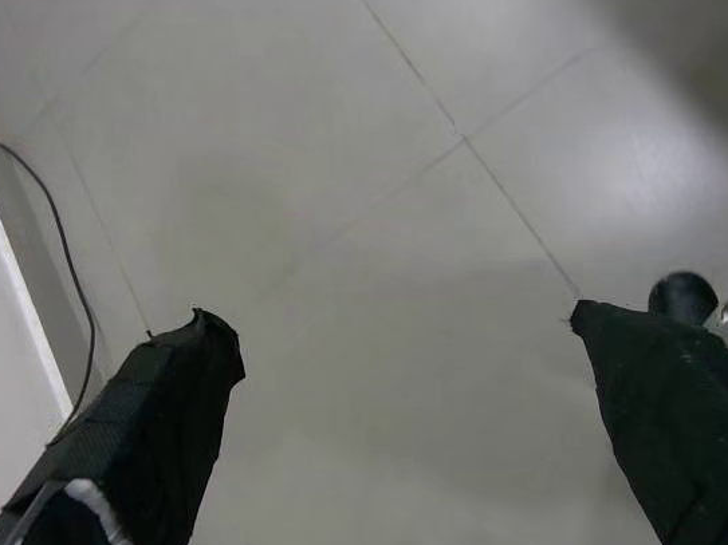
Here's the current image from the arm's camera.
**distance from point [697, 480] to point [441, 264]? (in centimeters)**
68 centimeters

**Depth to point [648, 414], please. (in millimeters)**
78 millimeters

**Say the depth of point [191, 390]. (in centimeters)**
8 centimeters

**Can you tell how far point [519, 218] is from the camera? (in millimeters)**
709 millimeters

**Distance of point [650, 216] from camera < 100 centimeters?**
yes

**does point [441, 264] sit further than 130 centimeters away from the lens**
no

